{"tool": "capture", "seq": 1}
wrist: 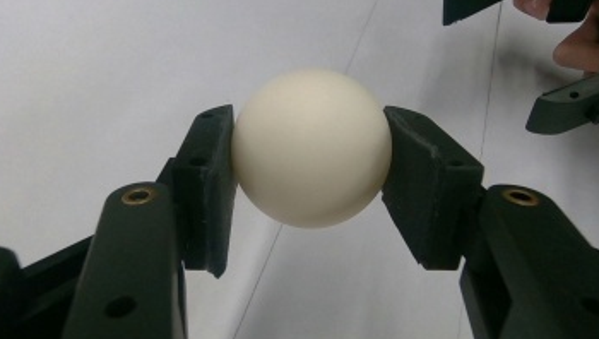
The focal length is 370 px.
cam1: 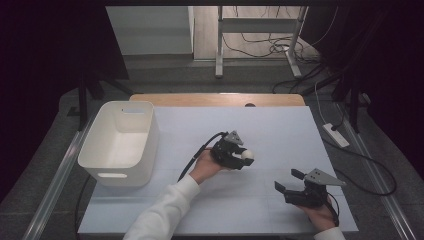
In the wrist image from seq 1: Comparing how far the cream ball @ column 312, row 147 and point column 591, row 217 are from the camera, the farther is point column 591, row 217.
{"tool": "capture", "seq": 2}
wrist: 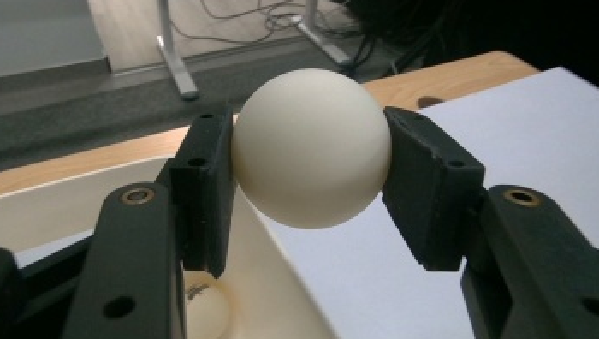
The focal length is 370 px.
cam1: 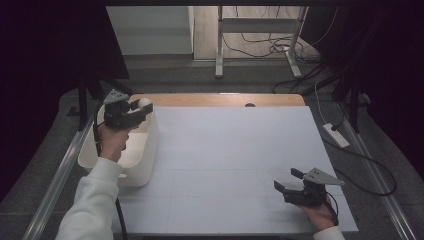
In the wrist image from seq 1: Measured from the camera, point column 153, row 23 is 23 centimetres away.
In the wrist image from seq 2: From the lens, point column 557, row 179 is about 42 centimetres away.
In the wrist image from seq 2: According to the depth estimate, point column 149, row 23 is 205 centimetres from the camera.
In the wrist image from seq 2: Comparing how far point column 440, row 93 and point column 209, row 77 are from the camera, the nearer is point column 440, row 93.
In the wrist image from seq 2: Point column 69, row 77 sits 160 centimetres from the camera.
